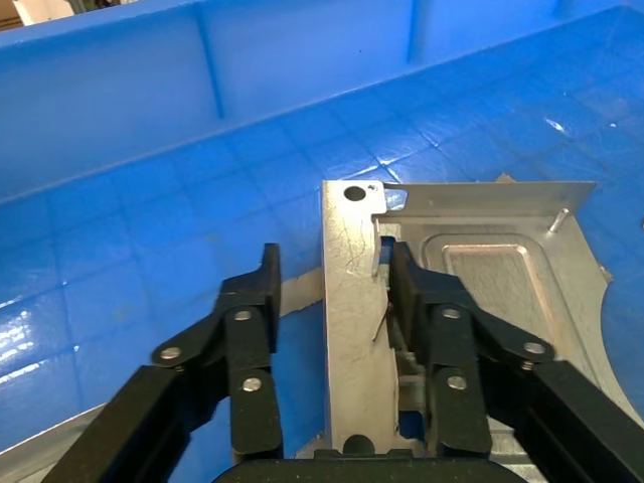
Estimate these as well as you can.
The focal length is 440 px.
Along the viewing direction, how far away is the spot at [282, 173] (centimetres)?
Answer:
Around 28.5 cm.
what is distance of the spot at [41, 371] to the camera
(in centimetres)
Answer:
I'd say 20.0 cm.
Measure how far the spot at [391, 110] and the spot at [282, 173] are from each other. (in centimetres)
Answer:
Close to 10.3 cm.
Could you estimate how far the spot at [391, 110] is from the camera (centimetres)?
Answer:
It's about 32.7 cm away.
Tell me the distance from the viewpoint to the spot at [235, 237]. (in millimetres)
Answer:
Somewhere near 251 mm.
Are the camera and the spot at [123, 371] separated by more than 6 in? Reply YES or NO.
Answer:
YES
